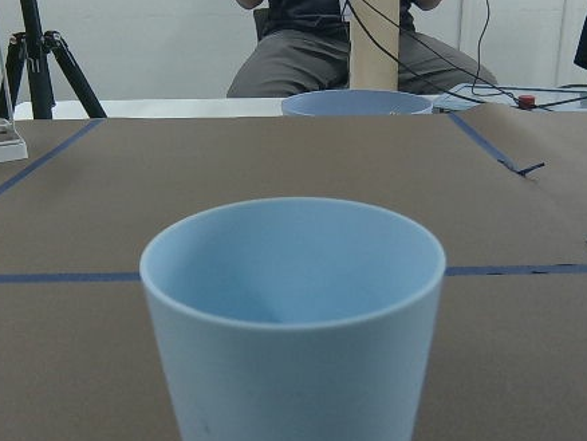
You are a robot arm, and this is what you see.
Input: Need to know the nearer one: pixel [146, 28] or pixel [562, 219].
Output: pixel [562, 219]
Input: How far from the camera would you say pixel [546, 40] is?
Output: 2.510 metres
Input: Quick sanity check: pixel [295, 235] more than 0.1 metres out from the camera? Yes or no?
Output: yes
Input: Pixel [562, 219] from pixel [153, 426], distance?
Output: 0.296 metres
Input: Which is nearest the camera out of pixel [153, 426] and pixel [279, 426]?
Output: pixel [279, 426]
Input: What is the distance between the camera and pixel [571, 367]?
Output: 0.256 metres
